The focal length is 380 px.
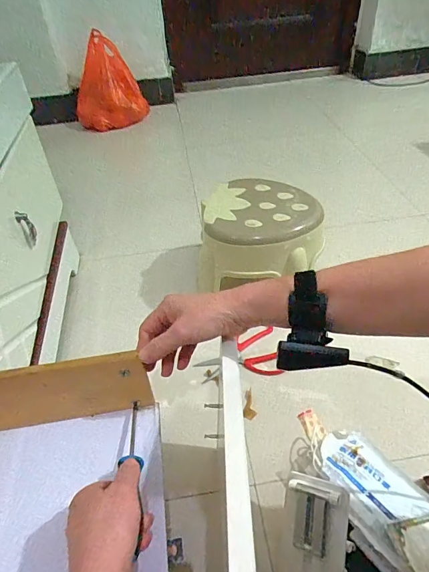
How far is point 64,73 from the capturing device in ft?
5.128

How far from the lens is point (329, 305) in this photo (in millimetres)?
353

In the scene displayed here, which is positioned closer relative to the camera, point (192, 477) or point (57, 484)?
point (57, 484)

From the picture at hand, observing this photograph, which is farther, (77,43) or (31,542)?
(77,43)

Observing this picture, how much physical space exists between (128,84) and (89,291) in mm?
1074

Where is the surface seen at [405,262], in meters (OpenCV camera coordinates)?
(0.169, -0.020, 0.334)

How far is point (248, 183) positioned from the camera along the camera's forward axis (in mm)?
812

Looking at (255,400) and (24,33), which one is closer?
(255,400)

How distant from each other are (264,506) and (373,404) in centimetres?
24.2

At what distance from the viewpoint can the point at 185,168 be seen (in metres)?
1.423

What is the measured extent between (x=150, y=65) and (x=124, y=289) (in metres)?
1.243

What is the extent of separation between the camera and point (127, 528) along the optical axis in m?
0.291

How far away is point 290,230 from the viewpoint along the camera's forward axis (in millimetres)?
707

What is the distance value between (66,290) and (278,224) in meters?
0.523

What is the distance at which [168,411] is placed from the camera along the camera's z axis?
2.172 ft

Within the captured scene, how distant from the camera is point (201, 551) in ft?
1.688

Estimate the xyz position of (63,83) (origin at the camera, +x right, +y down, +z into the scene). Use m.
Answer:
(-0.635, -0.855, 1.596)

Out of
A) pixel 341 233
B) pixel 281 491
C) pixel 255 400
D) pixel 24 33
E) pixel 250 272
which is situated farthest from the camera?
pixel 24 33

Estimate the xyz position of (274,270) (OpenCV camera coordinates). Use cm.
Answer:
(11.5, -3.0, 73.0)

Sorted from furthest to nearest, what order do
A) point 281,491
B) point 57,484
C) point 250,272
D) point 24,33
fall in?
point 24,33
point 250,272
point 281,491
point 57,484

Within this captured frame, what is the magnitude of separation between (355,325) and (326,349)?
0.038 metres

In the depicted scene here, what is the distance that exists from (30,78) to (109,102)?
34.4cm

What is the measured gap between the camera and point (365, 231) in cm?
103.1
